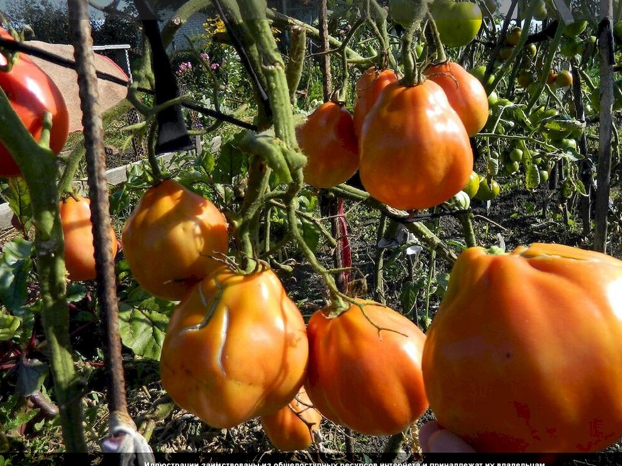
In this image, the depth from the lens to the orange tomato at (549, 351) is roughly 13.0 inches.
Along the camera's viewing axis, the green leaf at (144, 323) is 25.3 inches out.
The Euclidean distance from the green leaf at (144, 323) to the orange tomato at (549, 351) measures 16.3 inches.
